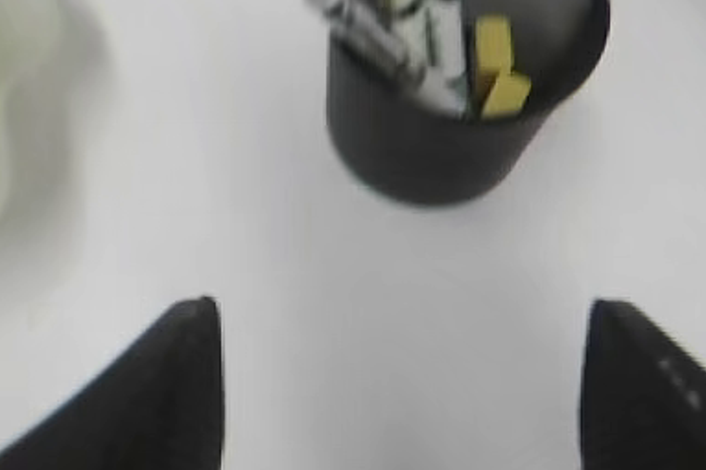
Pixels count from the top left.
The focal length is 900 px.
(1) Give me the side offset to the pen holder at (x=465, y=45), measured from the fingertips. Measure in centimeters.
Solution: Right: 2.7cm.
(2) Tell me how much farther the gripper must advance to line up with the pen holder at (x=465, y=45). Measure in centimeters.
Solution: 21.5cm.
